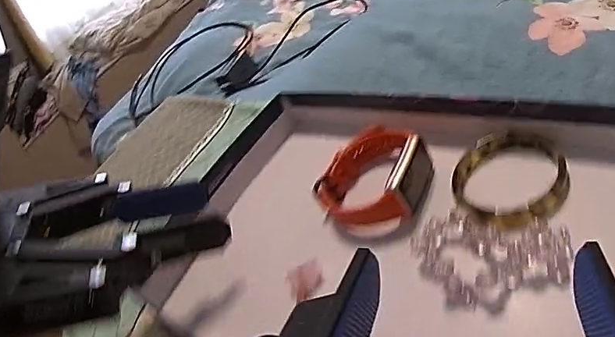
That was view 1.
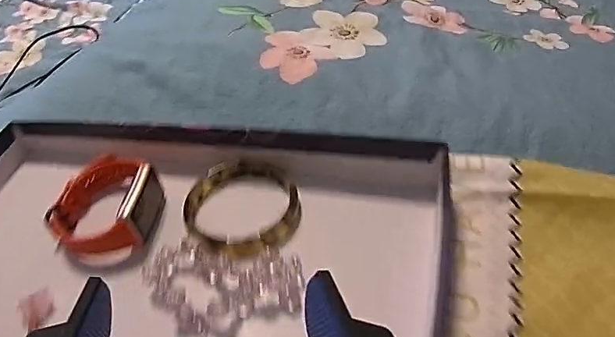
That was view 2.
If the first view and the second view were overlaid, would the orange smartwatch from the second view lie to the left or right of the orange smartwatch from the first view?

left

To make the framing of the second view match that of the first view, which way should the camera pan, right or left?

left

